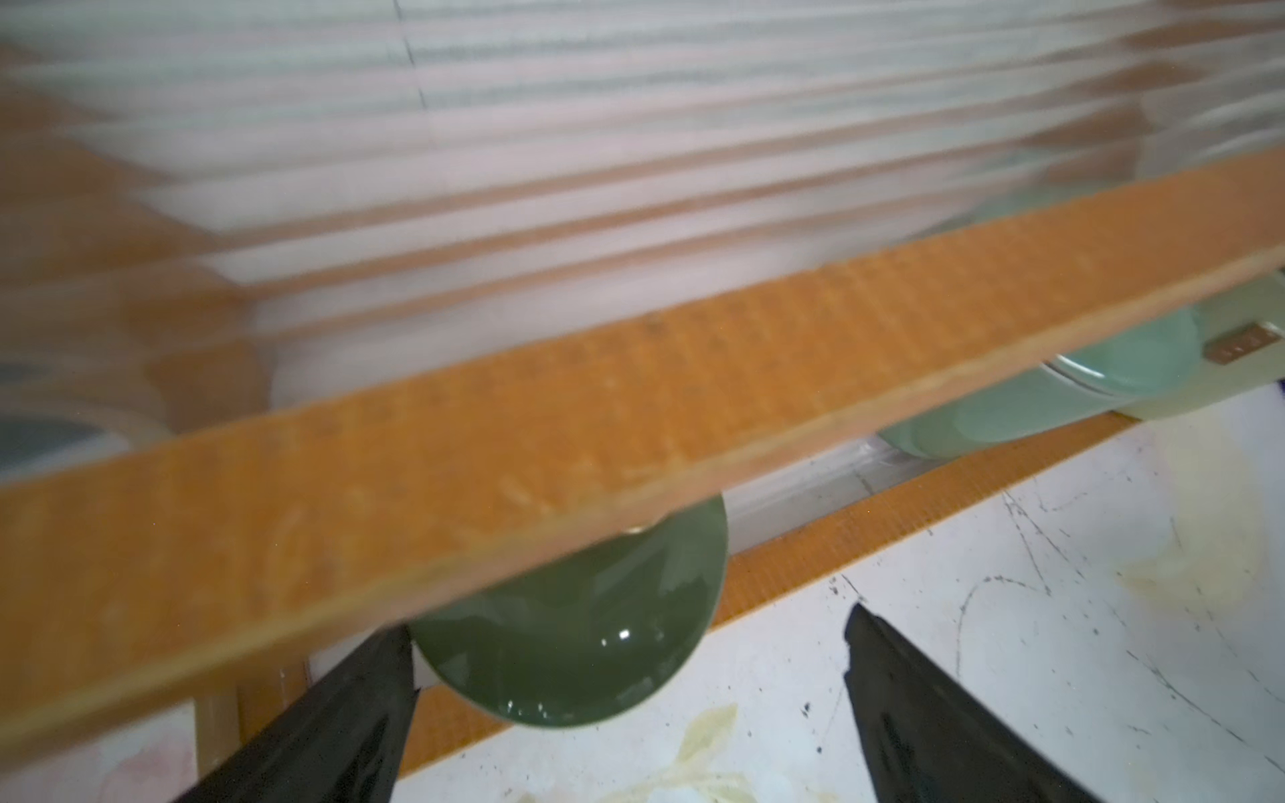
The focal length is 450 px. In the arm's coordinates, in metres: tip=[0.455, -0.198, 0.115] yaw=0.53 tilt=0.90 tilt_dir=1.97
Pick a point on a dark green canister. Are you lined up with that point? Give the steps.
Dark green canister: at (577, 626)
Where the gripper would land, going straight down: (634, 645)
Offset right in the image ≈ -0.012 m
Offset up in the image ≈ 0.003 m
Image right, in the arm's axes = (cos(yaw), sin(yaw)) = (cos(0.53), sin(0.53)) = (0.863, 0.506)
Image up, in the arm's axes = (-sin(yaw), cos(yaw)) = (-0.506, 0.863)
Move = offset right · image right + offset up · image up = -0.012 · (0.863, 0.506) + 0.003 · (-0.506, 0.863) = (-0.012, -0.003) m
Target = tip + move = (0.455, -0.198) + (-0.012, -0.003) = (0.443, -0.201) m
Length of the move = √((-0.012)² + (-0.003)²) = 0.012 m
Lined up (within 0.02 m)? 0.012 < 0.02, so yes
